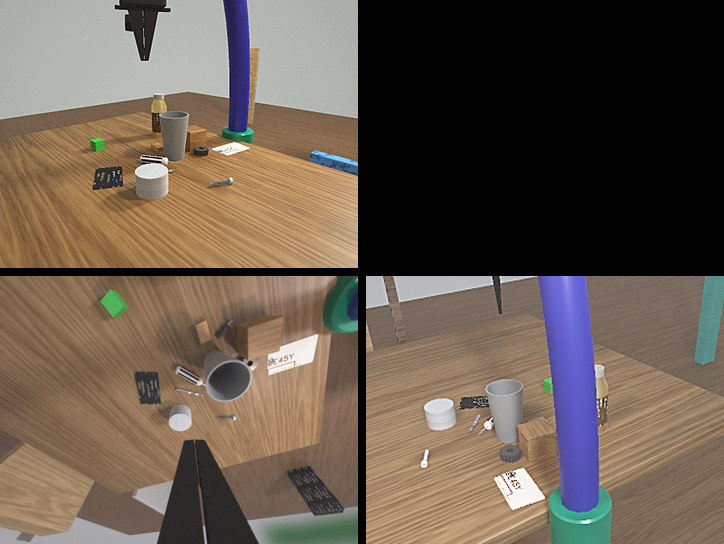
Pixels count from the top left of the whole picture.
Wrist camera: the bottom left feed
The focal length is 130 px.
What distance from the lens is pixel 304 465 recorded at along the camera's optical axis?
190.5 cm

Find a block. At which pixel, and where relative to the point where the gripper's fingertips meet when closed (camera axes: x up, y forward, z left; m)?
[203,332], offset (0.164, 0.136, -0.032)

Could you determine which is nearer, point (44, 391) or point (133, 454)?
point (44, 391)

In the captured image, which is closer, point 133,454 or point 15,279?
point 15,279

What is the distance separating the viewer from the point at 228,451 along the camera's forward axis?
453mm

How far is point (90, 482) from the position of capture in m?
1.083

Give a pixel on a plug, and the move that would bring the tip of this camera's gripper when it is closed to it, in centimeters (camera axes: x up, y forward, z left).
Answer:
[224,329], offset (16.8, 13.4, -6.9)

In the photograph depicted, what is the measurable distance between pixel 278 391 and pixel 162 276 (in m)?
0.328

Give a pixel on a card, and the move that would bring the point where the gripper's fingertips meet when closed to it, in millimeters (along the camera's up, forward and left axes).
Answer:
(147,387), offset (77, 214, 86)

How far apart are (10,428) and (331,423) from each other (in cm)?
240.3

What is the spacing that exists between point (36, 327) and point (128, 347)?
0.168 m

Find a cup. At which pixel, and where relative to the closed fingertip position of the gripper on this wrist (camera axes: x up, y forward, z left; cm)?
(226, 376), offset (8.9, 15.6, -8.0)

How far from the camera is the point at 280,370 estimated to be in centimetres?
28.5

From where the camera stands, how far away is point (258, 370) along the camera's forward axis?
286 mm

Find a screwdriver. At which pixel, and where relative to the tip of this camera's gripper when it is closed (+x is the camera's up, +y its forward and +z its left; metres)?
(189, 376), offset (0.095, 0.178, -0.010)

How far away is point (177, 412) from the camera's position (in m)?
0.315

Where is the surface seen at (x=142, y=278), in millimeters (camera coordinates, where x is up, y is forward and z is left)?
(204, 205, 57)

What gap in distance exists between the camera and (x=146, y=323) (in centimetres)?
24.0

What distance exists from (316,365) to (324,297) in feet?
0.395

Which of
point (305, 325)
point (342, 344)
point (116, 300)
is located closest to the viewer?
point (116, 300)

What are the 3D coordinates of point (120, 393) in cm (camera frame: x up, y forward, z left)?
(4.1, 32.6, 14.4)

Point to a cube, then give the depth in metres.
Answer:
(259,337), 0.205 metres

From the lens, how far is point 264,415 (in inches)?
14.13
